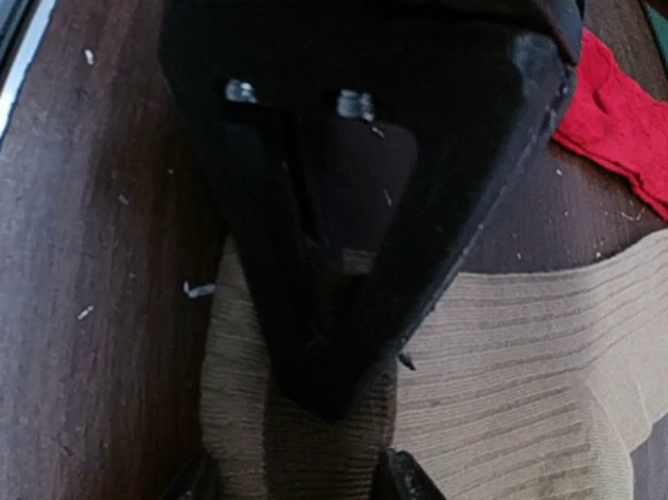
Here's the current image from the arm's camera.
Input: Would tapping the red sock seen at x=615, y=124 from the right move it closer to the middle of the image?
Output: yes
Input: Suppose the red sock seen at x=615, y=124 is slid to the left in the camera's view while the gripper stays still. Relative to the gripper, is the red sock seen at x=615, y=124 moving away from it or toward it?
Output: toward it
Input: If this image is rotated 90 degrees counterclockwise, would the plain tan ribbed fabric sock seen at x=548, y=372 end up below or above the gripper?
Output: above
